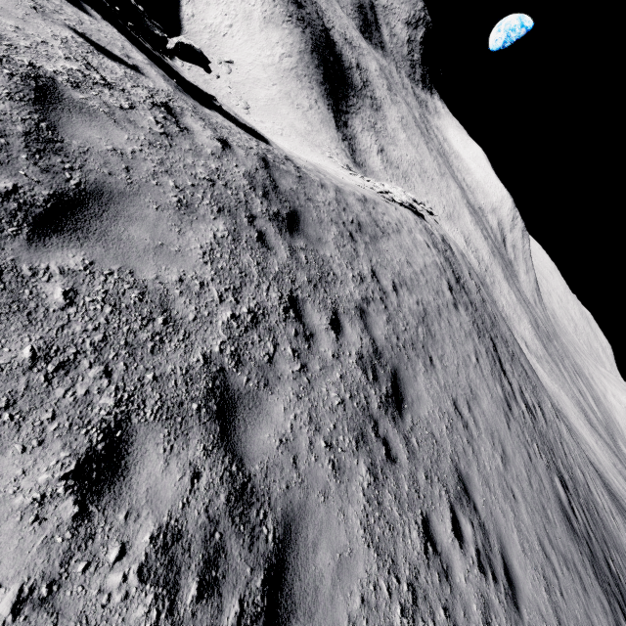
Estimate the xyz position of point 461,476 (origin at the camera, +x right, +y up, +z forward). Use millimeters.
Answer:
(3127, -3458, 6605)

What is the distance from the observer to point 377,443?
197 inches

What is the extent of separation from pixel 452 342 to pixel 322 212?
661 cm

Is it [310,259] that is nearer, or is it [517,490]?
[310,259]

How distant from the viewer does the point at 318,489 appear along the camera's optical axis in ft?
12.2

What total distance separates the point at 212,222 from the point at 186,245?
0.77m

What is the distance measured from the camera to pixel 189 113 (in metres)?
5.95

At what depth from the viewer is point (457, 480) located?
6391mm

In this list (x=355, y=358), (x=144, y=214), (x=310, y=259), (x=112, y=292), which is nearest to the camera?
(x=112, y=292)

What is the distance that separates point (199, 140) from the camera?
213 inches

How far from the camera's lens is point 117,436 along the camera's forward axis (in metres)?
2.50

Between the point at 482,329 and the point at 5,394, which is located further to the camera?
the point at 482,329

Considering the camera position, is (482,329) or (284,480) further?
(482,329)

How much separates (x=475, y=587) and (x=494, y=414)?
6.63 m

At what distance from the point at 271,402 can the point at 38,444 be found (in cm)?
217

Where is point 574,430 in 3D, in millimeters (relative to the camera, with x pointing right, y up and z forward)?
(45428, -20464, 54344)

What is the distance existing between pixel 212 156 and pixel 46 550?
549cm

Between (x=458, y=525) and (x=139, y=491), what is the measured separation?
18.4 feet

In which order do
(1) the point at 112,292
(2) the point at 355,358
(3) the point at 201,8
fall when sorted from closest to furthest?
(1) the point at 112,292 → (2) the point at 355,358 → (3) the point at 201,8

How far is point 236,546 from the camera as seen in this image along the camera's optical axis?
9.05 feet

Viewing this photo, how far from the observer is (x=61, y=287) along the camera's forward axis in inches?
107

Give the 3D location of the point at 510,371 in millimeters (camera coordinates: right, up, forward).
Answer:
(10459, -3088, 16609)

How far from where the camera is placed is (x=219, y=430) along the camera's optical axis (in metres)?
3.15
